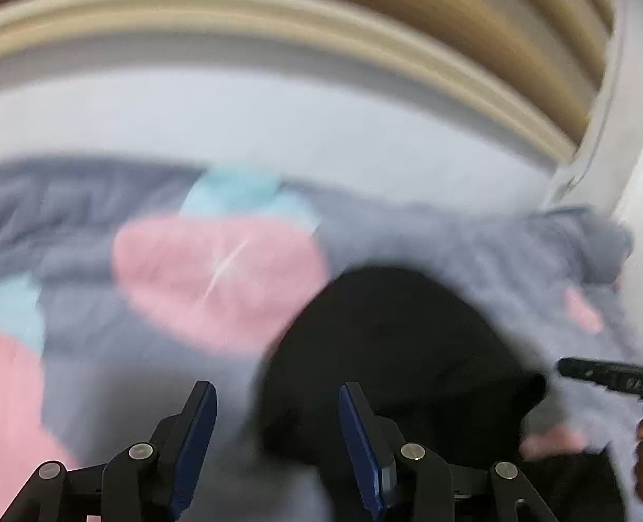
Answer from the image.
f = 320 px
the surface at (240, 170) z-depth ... 43.5cm
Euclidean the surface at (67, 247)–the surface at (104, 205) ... 7.1cm
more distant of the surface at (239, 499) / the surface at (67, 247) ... the surface at (67, 247)
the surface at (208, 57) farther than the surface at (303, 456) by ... 12.2cm
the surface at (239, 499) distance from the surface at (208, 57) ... 44.8cm
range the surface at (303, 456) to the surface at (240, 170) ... 37.1cm
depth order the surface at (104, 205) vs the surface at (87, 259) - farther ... the surface at (104, 205)
